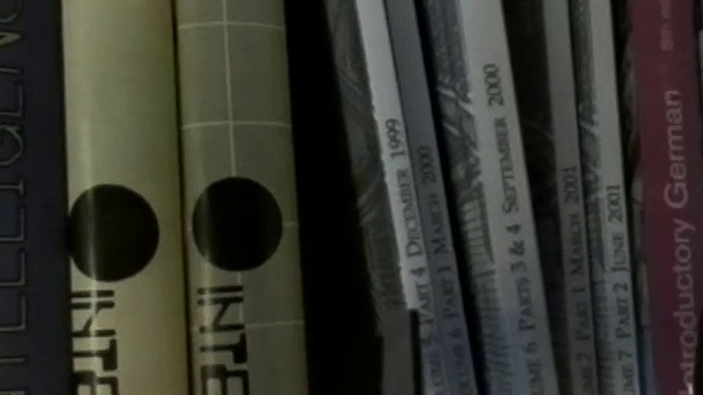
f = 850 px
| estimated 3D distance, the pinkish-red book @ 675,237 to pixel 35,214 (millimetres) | 148 |
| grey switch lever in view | no |
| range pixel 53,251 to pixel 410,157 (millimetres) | 92 |
